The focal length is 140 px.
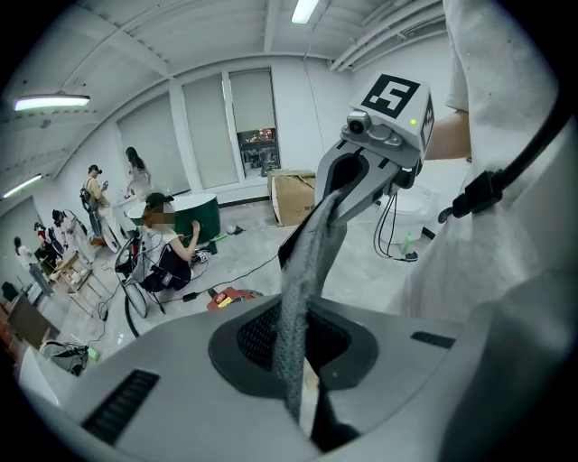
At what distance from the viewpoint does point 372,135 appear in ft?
0.38

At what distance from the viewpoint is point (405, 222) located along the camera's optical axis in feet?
3.66

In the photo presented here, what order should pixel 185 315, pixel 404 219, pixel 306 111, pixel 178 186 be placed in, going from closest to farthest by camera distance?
pixel 185 315 → pixel 404 219 → pixel 306 111 → pixel 178 186

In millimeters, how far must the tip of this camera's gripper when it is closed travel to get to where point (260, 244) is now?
1437

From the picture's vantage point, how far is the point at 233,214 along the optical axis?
228.4cm

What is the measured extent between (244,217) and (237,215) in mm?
214

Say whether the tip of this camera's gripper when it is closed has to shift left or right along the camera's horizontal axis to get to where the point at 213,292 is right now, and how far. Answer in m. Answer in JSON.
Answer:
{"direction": "left", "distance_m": 0.468}

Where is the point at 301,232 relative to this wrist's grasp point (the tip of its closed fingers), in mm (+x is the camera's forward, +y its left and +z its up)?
(13, -4, 51)

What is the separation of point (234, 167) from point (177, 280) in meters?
2.20

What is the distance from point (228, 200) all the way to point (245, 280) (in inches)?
79.63

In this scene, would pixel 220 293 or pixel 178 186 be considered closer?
pixel 220 293

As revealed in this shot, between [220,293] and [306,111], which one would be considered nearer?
[220,293]

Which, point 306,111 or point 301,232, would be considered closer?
point 301,232

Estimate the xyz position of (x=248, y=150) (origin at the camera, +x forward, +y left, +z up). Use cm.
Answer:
(236.3, 75.5, 152.9)

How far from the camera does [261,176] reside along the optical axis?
2672mm

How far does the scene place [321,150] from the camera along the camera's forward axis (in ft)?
7.92

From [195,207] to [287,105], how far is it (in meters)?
2.31

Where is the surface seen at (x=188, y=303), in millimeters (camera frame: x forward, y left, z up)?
(890, 818, -613)

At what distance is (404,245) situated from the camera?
1169 mm

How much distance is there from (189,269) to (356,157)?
1.47m

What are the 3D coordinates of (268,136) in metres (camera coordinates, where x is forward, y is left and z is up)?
(2.282, 0.366, 1.760)

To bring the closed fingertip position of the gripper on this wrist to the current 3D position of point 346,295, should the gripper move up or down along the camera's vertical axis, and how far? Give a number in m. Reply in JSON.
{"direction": "down", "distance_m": 0.439}

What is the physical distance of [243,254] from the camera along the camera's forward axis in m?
1.39

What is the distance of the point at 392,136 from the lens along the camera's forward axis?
0.339ft

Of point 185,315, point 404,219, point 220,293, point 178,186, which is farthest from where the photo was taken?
point 178,186

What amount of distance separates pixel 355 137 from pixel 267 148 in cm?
274.7

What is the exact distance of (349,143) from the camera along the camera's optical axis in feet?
0.48
